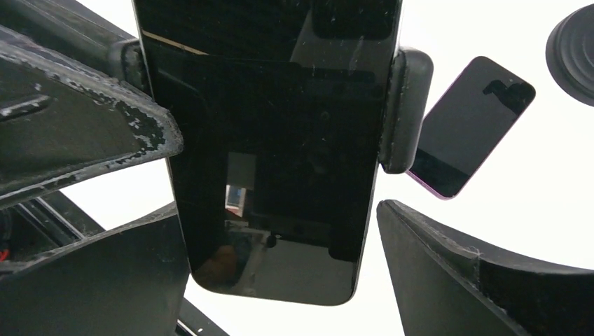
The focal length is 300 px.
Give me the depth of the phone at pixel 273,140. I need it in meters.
0.087 meters
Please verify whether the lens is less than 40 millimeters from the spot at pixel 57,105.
No
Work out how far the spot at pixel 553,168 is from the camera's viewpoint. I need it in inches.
11.5 inches
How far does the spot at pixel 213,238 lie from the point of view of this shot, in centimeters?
10.6 centimeters
